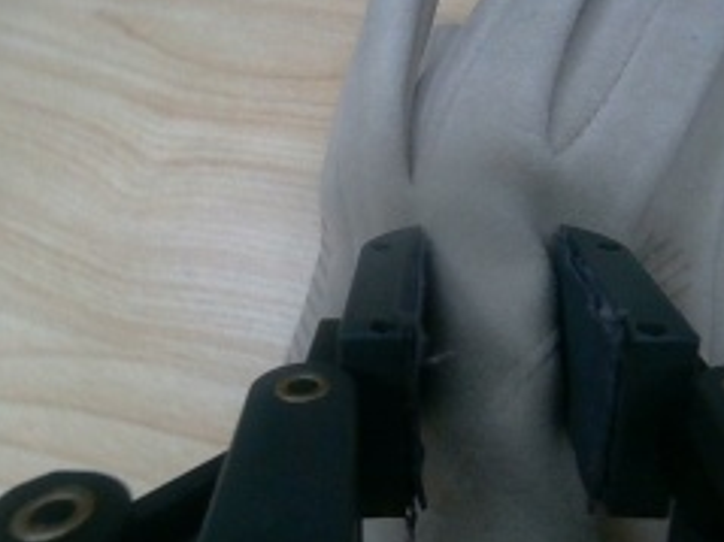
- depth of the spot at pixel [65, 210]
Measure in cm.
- 16.8 cm
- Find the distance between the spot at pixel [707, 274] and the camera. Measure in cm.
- 10.8 cm
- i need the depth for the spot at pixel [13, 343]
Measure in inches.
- 5.9 in
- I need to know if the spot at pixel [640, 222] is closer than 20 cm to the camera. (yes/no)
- yes
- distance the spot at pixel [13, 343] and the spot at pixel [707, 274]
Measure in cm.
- 14.2 cm
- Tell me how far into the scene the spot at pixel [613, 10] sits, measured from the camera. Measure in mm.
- 123 mm
